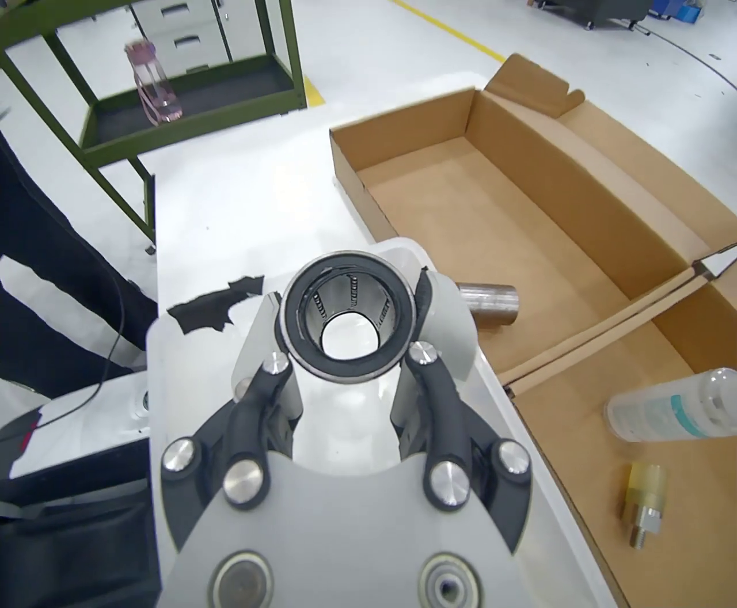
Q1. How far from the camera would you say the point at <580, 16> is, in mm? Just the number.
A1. 2048

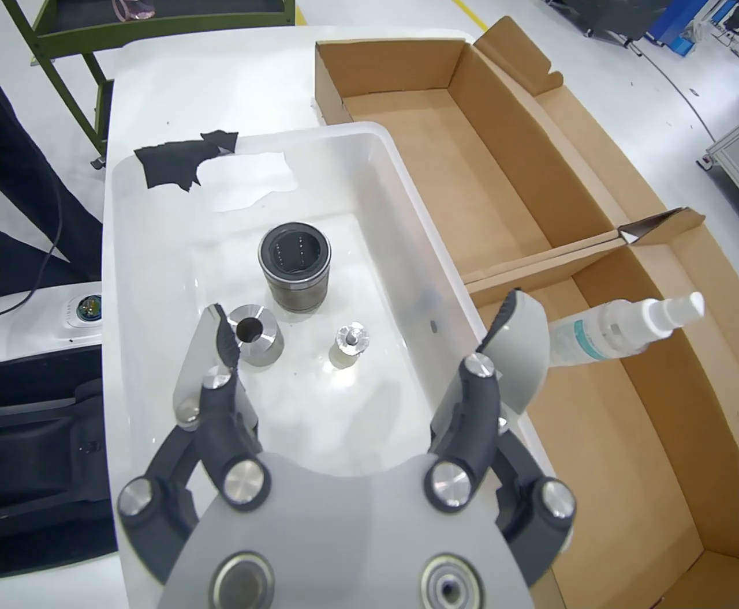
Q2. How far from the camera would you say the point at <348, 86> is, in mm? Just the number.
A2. 352

